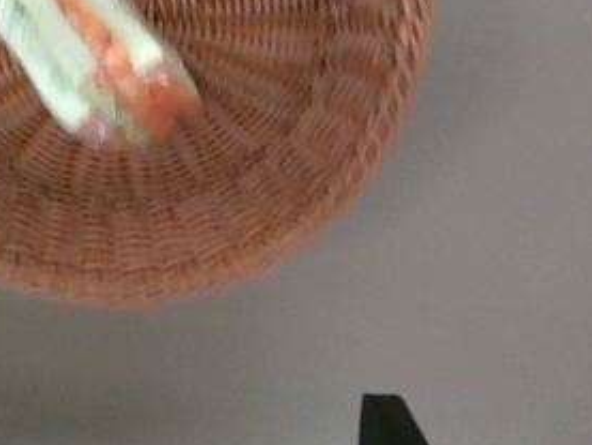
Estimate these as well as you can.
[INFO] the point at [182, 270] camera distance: 0.429 m
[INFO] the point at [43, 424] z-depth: 0.524 m
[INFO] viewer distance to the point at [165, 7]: 0.408 m
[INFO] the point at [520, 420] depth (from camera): 0.572 m
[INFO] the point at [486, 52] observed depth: 0.458 m
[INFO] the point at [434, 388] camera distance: 0.551 m
